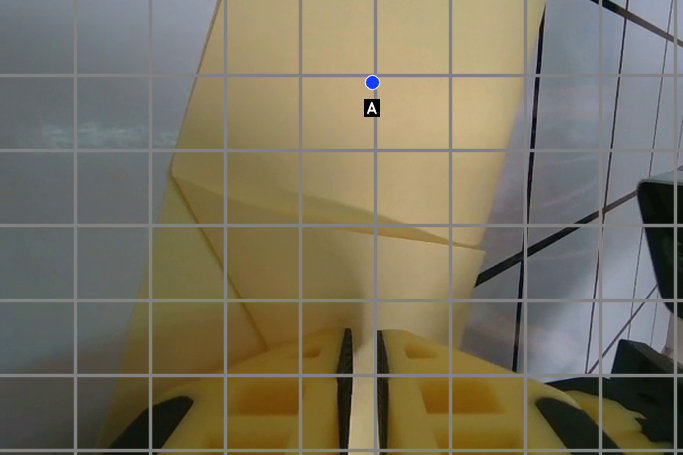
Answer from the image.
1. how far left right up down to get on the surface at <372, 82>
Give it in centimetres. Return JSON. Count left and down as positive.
{"left_cm": -0.1, "down_cm": -5.0}
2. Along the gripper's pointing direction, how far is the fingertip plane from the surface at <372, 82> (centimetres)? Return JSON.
{"value_cm": 2.7}
